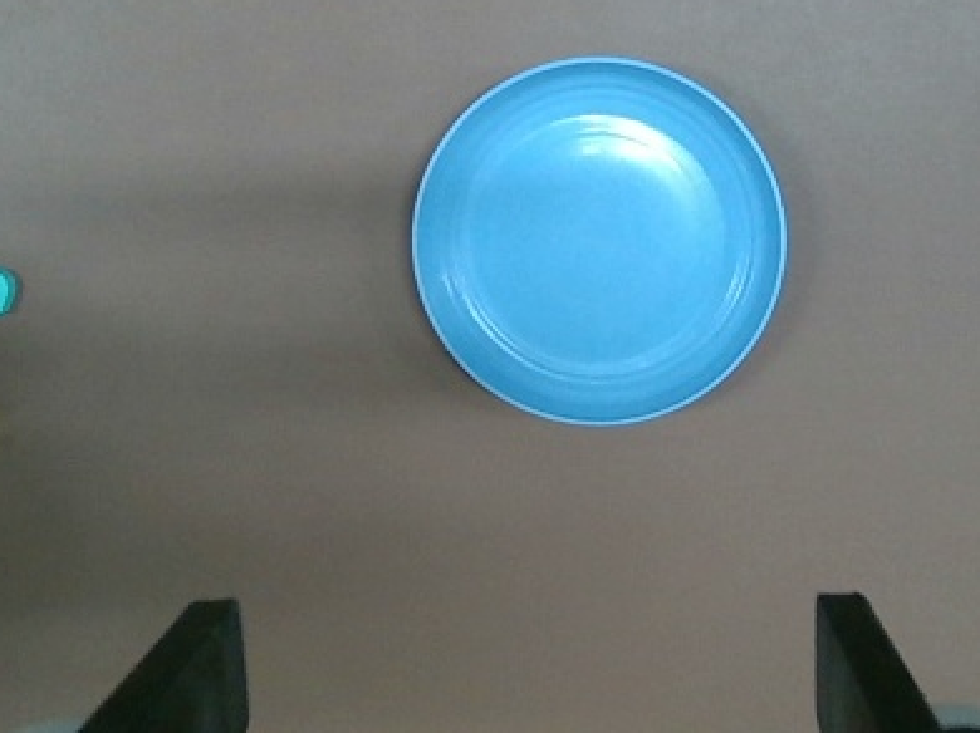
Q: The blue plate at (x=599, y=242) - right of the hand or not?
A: Yes
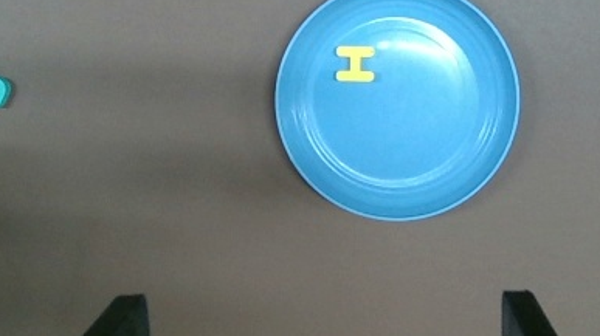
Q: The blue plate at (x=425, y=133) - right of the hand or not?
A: Yes
